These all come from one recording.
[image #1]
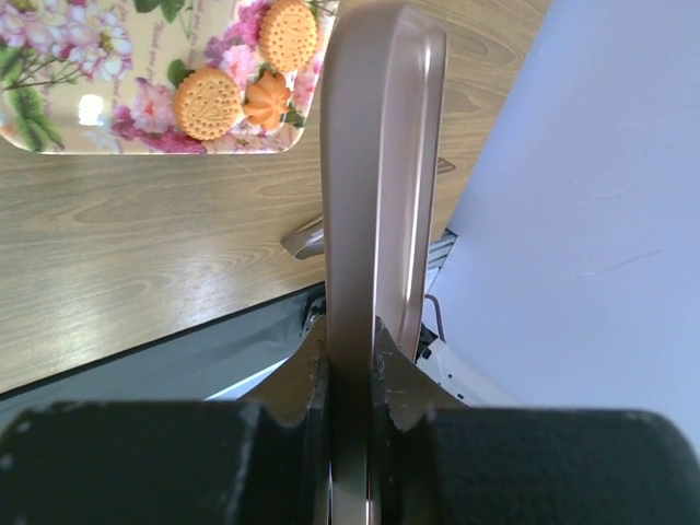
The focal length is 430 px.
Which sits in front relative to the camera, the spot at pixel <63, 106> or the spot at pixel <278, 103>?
The spot at pixel <63, 106>.

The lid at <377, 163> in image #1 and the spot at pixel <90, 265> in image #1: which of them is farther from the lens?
The spot at pixel <90, 265> in image #1.

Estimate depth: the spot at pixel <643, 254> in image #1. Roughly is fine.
Approximately 66 centimeters.

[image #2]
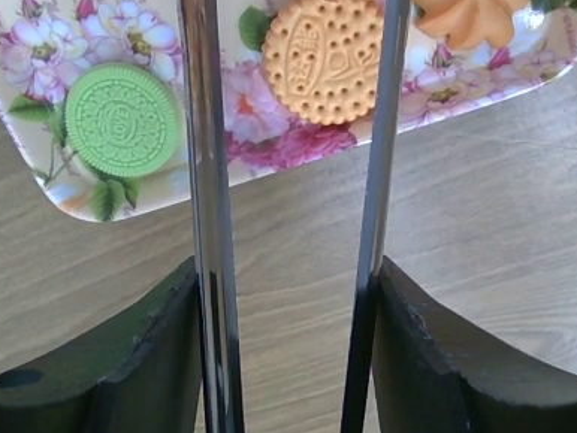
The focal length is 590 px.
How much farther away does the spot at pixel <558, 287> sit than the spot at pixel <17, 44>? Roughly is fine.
Approximately 3 centimeters.

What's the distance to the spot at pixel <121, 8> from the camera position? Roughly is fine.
Approximately 21 centimeters.

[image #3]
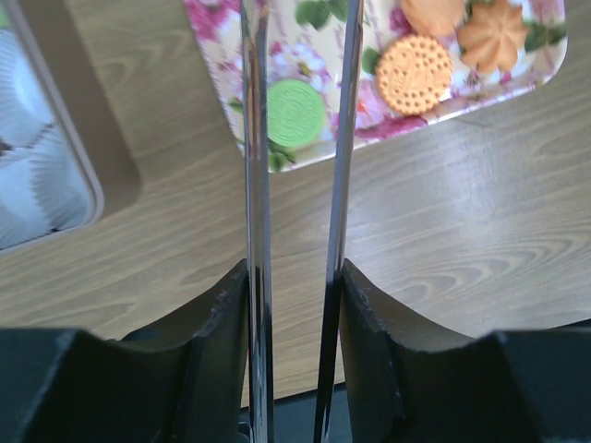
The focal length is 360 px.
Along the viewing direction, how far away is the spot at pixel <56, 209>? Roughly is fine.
Approximately 26 centimeters.

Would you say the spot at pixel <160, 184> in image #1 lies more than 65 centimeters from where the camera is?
No.

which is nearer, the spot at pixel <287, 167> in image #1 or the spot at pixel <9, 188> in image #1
The spot at pixel <9, 188> in image #1.

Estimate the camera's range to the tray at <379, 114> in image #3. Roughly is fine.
Approximately 25 centimeters.

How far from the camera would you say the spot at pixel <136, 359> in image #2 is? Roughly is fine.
Approximately 9 centimeters.

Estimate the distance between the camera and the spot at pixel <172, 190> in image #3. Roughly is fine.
Approximately 28 centimeters.

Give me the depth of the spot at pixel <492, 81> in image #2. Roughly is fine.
Approximately 21 centimeters.

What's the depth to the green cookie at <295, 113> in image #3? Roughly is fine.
Approximately 24 centimeters.

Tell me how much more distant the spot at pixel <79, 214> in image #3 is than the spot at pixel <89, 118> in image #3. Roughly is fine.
Approximately 4 centimeters.

